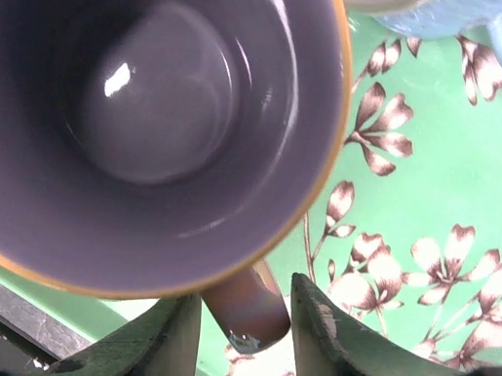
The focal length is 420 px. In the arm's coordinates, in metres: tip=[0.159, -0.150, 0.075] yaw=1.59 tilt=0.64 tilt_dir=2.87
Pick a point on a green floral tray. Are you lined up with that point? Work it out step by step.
Green floral tray: at (475, 212)
Going straight down, the gripper lands at: (242, 285)
Offset right in the image ≈ 0.146 m
Offset up in the image ≈ 0.005 m
Image right, in the arm's axes = (cos(yaw), sin(yaw)) = (cos(1.59), sin(1.59)) = (-0.019, 1.000)
Image up, in the arm's axes = (-sin(yaw), cos(yaw)) = (-1.000, -0.019)
Move = offset right * image right + offset up * image up = 0.146 * (-0.019, 1.000) + 0.005 * (-1.000, -0.019) = (-0.008, 0.146) m
Goal = tip + move = (0.159, -0.150) + (-0.008, 0.146) = (0.151, -0.004) m
Length of the move = sqrt((-0.008)^2 + 0.146^2) = 0.146 m
Lined up (within 0.02 m)? 0.146 >= 0.02, so no
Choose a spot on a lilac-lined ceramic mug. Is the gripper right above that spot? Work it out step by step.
Lilac-lined ceramic mug: at (111, 130)
Going straight down, the gripper lands at: (242, 285)
Offset right in the image ≈ -0.039 m
Offset up in the image ≈ 0.055 m
Image right, in the arm's axes = (cos(yaw), sin(yaw)) = (cos(1.59), sin(1.59)) = (-0.019, 1.000)
Image up, in the arm's axes = (-sin(yaw), cos(yaw)) = (-1.000, -0.019)
Move = offset right * image right + offset up * image up = -0.039 * (-0.019, 1.000) + 0.055 * (-1.000, -0.019) = (-0.054, -0.040) m
Goal = tip + move = (0.159, -0.150) + (-0.054, -0.040) = (0.105, -0.190) m
Length of the move = sqrt((-0.054)^2 + (-0.040)^2) = 0.067 m
Lined up (within 0.02 m)? 0.067 >= 0.02, so no
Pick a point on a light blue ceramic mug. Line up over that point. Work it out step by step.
Light blue ceramic mug: at (435, 18)
Going straight down, the gripper lands at: (242, 285)
Offset right in the image ≈ 0.086 m
Offset up in the image ≈ 0.096 m
Image right, in the arm's axes = (cos(yaw), sin(yaw)) = (cos(1.59), sin(1.59)) = (-0.019, 1.000)
Image up, in the arm's axes = (-sin(yaw), cos(yaw)) = (-1.000, -0.019)
Move = offset right * image right + offset up * image up = 0.086 * (-0.019, 1.000) + 0.096 * (-1.000, -0.019) = (-0.098, 0.084) m
Goal = tip + move = (0.159, -0.150) + (-0.098, 0.084) = (0.061, -0.066) m
Length of the move = sqrt((-0.098)^2 + 0.084^2) = 0.129 m
Lined up to begin with (within 0.02 m)? 0.129 >= 0.02, so no
